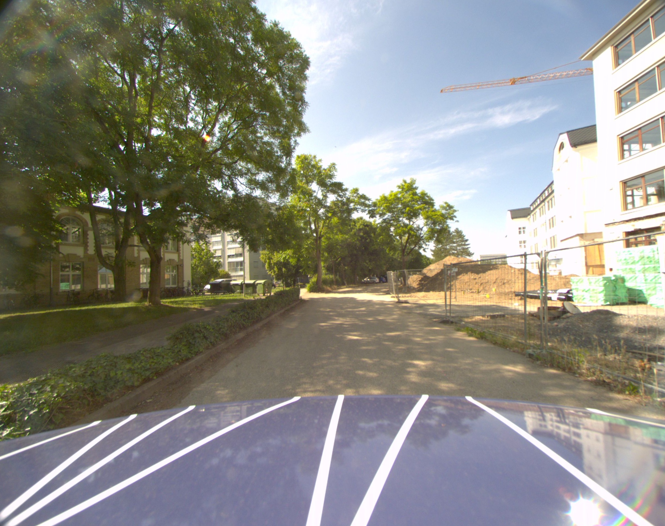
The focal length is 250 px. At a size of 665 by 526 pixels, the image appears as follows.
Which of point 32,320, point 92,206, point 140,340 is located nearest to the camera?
point 140,340

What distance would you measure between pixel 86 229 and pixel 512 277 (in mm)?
33727

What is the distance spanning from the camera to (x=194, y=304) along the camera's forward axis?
15.5 m

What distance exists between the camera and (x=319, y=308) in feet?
45.8

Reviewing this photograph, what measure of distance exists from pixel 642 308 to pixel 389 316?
1105 centimetres

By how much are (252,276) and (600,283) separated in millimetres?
52528

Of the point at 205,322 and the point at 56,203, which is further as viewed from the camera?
the point at 205,322

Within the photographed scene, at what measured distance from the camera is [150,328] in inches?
328

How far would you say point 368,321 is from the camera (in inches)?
380

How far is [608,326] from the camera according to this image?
224 inches

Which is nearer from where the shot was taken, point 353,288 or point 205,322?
point 205,322

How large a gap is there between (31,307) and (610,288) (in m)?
32.7

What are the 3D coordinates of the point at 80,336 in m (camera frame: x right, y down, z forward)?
(-7.15, 2.10, 7.29)

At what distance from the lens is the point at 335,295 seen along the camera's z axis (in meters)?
23.1

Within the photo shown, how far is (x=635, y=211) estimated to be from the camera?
1866cm

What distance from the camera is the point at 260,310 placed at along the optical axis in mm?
8592

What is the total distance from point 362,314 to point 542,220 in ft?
218

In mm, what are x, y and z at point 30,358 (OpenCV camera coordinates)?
(-6500, 2055, 5556)

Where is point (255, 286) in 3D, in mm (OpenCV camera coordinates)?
(-6995, 2158, 23002)

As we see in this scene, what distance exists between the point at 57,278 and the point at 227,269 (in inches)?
1485

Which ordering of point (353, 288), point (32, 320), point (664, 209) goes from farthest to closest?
point (353, 288)
point (664, 209)
point (32, 320)

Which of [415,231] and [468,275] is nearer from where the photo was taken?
[468,275]

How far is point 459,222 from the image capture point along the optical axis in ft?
78.2
